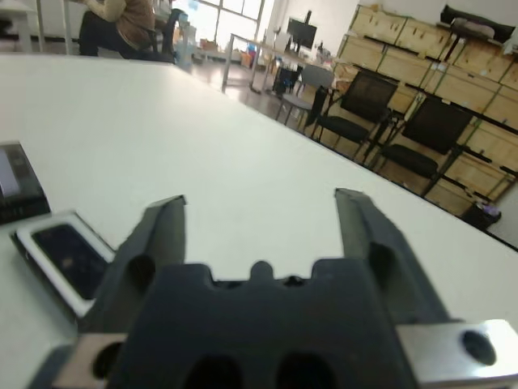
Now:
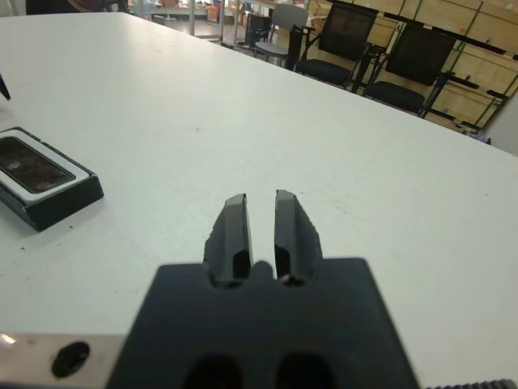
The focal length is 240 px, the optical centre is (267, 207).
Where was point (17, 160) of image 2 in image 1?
[70, 256]
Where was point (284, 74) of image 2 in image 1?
[313, 148]
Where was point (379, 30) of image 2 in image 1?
[399, 97]
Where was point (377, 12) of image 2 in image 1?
[399, 82]
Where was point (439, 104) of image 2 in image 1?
[452, 172]
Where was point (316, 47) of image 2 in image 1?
[338, 105]
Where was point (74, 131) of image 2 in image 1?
[121, 209]
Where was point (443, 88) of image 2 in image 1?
[457, 159]
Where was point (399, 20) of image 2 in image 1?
[419, 91]
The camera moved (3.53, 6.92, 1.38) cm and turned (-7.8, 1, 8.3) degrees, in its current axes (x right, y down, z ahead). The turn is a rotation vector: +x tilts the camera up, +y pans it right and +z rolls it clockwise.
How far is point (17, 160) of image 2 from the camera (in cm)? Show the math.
In image 1: (70, 256)
Lens distortion: too large to triangulate
Depth ≈ 17.2 cm
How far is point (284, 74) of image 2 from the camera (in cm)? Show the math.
In image 1: (313, 148)
Lens distortion: small
Corrected for the turn = (313, 148) rotated by (7.8, -1, -8.3) degrees = (299, 106)
Parallax in y = 106 - 74 = 32 px
Pixels from centre = 106 - 207 = -101 px
Depth = (focal length × move down - pixels from centre × move ahead) / parallax = (240 × 6.92 - (-101) × 1.38) / 32 = (1660.8 - (-139.38)) / 32 = 1800.18 / 32 = 56.3 cm
